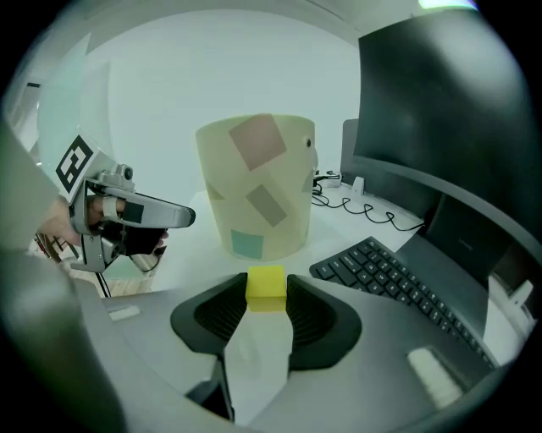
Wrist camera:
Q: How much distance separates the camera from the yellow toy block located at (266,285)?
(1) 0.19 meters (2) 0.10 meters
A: 2
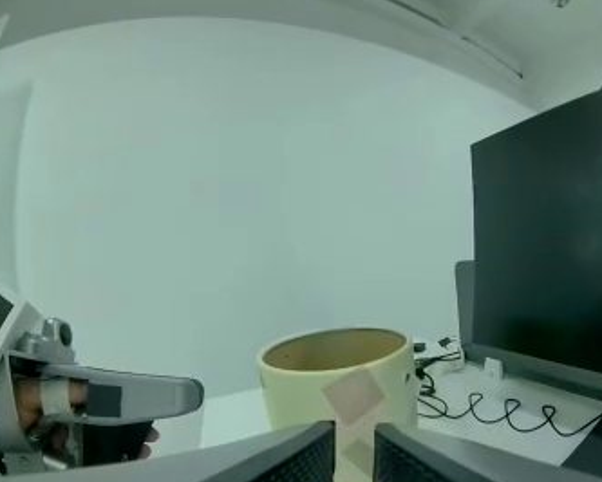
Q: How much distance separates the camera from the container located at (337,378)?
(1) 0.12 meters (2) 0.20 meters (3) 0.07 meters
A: 2
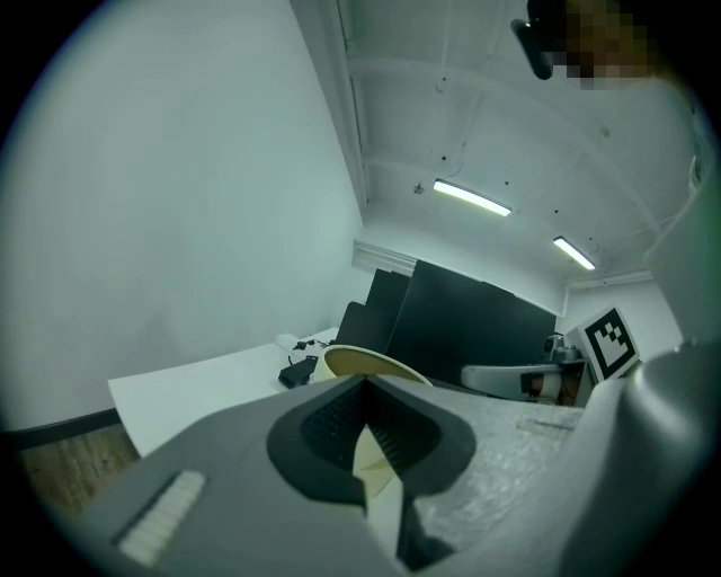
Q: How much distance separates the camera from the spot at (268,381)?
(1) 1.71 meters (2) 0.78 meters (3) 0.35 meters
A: 3
